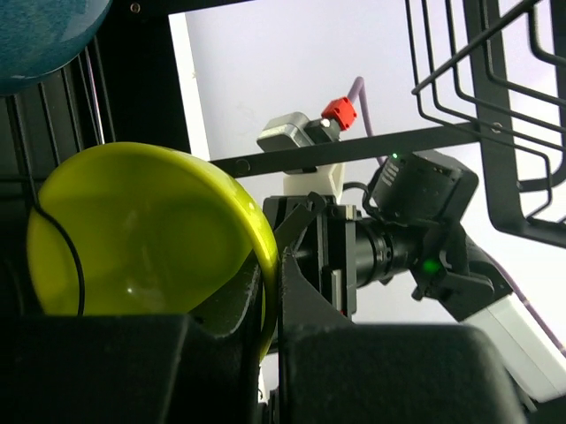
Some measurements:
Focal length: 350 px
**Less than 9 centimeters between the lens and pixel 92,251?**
no

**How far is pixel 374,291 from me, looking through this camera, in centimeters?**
Roughly 72.8 centimeters.

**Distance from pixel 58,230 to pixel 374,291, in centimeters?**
It's about 66.2 centimeters.

